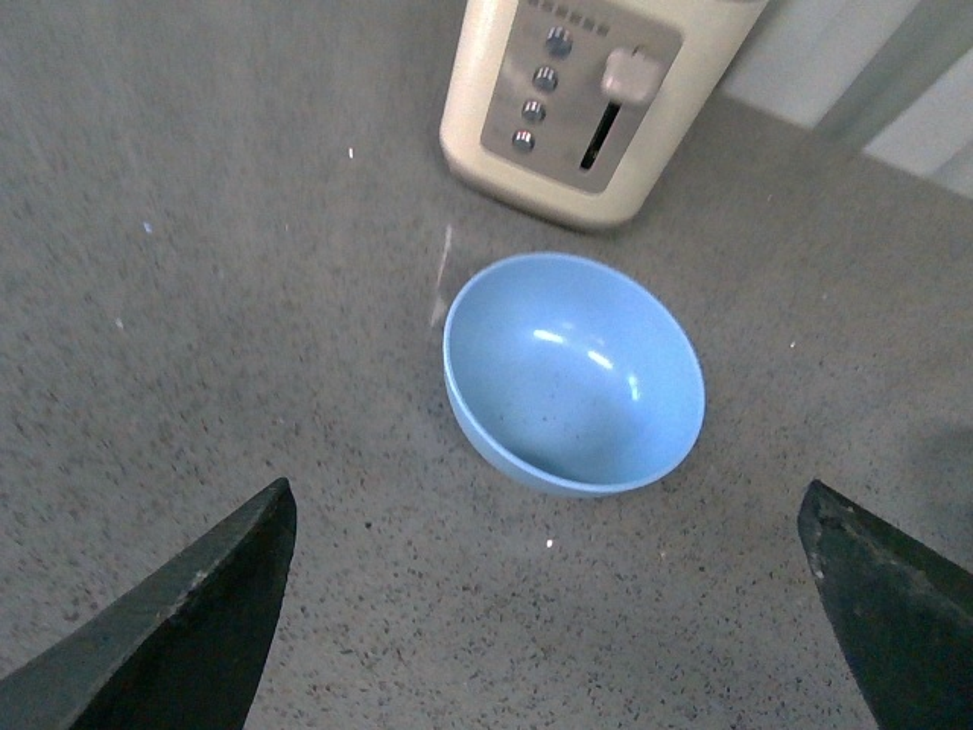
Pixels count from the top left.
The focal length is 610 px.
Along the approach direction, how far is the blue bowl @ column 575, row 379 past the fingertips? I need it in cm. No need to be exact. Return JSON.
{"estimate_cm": 23}

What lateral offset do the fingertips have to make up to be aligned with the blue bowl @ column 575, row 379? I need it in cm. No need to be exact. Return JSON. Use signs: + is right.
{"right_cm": 4}

